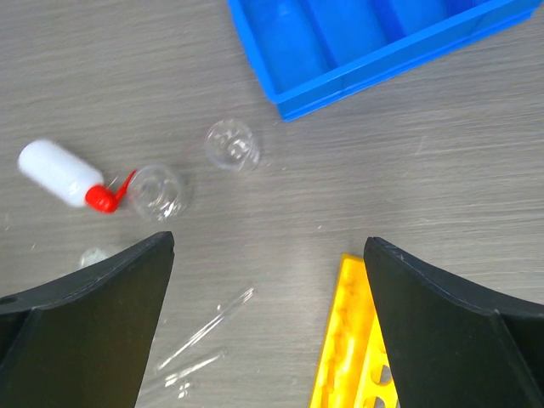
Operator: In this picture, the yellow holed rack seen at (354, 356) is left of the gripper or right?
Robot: right
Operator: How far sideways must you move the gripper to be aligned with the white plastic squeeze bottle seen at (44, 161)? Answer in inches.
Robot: left: 12.1
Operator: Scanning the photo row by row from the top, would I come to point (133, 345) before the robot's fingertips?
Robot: no
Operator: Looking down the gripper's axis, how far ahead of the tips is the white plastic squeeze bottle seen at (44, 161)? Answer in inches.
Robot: 9.7
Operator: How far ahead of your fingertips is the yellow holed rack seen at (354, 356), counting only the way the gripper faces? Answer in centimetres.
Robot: 3.3
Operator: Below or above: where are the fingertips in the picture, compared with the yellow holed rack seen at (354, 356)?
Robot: above
